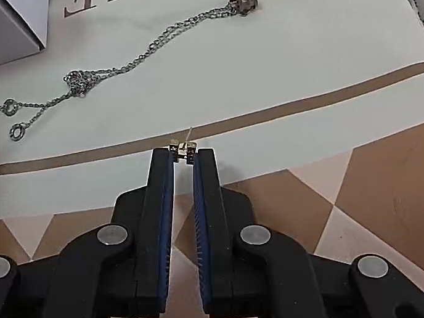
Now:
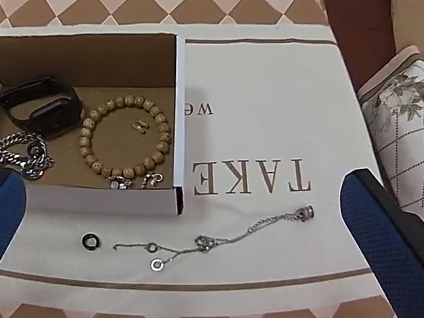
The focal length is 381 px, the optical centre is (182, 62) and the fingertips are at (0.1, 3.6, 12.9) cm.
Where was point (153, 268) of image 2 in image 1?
[12, 138]
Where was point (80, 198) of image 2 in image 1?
out of view
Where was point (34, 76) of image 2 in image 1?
out of view
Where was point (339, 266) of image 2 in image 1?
[340, 77]
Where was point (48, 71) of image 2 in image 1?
out of view
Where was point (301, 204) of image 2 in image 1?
out of view
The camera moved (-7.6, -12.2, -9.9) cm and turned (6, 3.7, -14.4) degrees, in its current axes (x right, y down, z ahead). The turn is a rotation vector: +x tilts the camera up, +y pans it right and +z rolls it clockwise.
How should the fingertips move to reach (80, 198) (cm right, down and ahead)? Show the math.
Same point in image 1: out of view, so can't triangulate
Estimated depth ≈ 23.7 cm
Right of the camera ≈ -6.8 cm
Down from the camera ≈ 9.1 cm
From the fingertips = (right, down, depth) − fingertips = (-6.8, 9.1, 23.7) − (0.1, 3.6, 12.9) = (-6.9, 5.5, 10.8) cm
Between the fingers? no
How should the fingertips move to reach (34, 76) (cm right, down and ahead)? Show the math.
Same point in image 1: out of view, so can't triangulate
Estimated depth ≈ 32.6 cm
Right of the camera ≈ -13.3 cm
Down from the camera ≈ 1.2 cm
From the fingertips = (right, down, depth) − fingertips = (-13.3, 1.2, 32.6) − (0.1, 3.6, 12.9) = (-13.4, -2.4, 19.7) cm
Between the fingers? no
